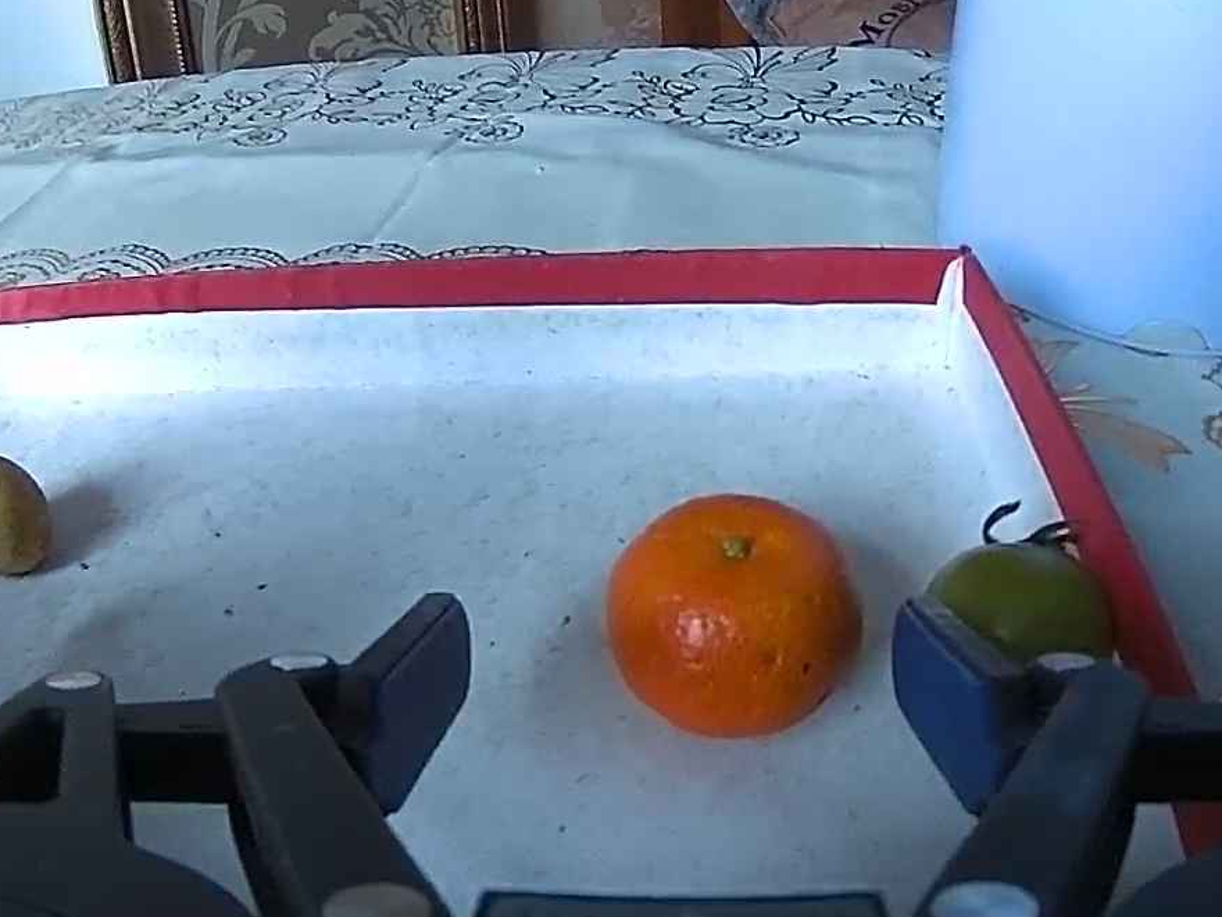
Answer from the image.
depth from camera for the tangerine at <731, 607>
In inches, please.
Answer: It's about 6.3 in away.
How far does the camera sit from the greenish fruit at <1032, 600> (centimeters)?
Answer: Somewhere near 14.6 cm.
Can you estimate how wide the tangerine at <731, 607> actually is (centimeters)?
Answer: Looks like 4.2 cm.
